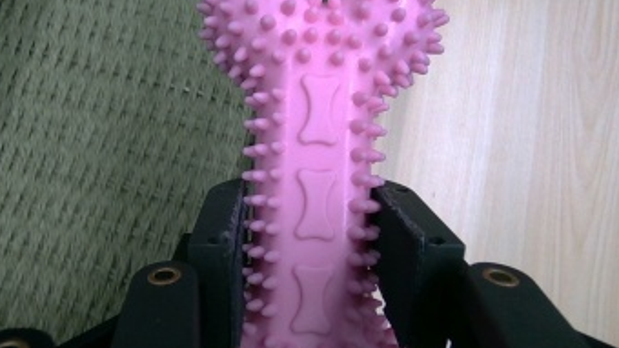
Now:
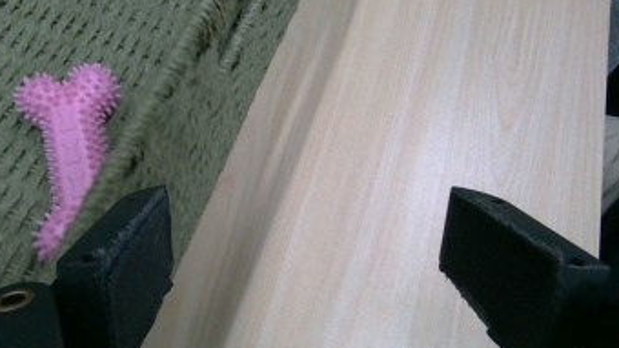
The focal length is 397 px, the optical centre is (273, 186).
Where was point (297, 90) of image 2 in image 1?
[382, 114]
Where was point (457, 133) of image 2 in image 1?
[542, 139]
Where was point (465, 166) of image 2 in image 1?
[551, 172]
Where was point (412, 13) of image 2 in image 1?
[485, 10]
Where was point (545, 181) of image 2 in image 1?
out of view
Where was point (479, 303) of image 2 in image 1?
on the gripper
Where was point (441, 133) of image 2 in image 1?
[526, 141]
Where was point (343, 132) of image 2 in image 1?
[431, 152]
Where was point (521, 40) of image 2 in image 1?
[601, 25]
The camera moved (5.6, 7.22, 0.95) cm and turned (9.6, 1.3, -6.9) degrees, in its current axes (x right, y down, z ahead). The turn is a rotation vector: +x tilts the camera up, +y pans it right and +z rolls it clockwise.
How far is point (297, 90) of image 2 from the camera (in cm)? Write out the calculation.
Match in image 1: (382, 114)
Lens distortion: small
Without the rotation = (382, 114) rotated by (-9.6, -1.3, 6.9) degrees = (375, 194)
Disparity in y = 194 - 90 = 104 px
Pixels from centre = 194 - 186 = 8 px
Depth = (focal length * move down - pixels from centre * move ahead) / disparity = (397 * 7.22 - 8 * 0.95) / 104 = (2866.34 - 7.6) / 104 = 2858.74 / 104 = 27.5 cm
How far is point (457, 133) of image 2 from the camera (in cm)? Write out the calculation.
Match in image 1: (542, 139)
Lens distortion: small
Without the rotation = (542, 139) rotated by (-9.6, -1.3, 6.9) degrees = (529, 237)
Disparity in y = 237 - 133 = 104 px
Pixels from centre = 237 - 186 = 51 px
Depth = (focal length * move down - pixels from centre * move ahead) / disparity = (397 * 7.22 - 51 * 0.95) / 104 = (2866.34 - 48.45) / 104 = 2817.89 / 104 = 27.1 cm
